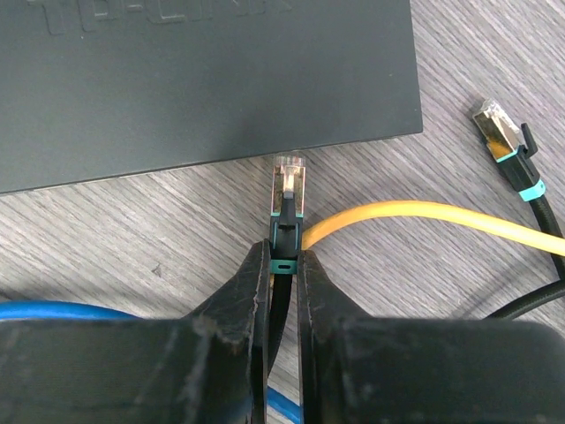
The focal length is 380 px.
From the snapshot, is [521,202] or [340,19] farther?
[521,202]

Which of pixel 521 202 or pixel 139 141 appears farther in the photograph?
pixel 521 202

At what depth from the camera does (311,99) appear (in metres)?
0.127

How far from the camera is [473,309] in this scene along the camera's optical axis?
0.169 m

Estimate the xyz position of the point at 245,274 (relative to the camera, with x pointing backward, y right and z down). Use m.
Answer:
(-0.112, -0.011, 0.018)

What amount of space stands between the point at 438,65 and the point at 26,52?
0.147 metres

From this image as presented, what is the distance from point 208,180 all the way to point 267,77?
47 millimetres

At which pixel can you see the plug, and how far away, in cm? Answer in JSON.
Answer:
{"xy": [286, 182], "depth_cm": 13.2}

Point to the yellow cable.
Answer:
[465,222]

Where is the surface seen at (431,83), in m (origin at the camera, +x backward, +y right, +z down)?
(-0.156, 0.062, -0.053)

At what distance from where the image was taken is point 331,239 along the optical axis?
0.158 m

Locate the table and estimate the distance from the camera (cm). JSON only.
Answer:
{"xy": [490, 54], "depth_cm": 15.8}

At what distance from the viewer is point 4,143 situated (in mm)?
117

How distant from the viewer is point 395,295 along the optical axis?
164mm

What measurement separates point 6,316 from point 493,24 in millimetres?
223

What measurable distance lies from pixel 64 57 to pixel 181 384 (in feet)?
0.388

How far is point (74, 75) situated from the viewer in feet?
0.386

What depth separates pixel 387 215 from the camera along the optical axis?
0.149 metres

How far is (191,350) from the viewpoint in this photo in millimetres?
36

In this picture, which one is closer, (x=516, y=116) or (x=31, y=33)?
(x=31, y=33)
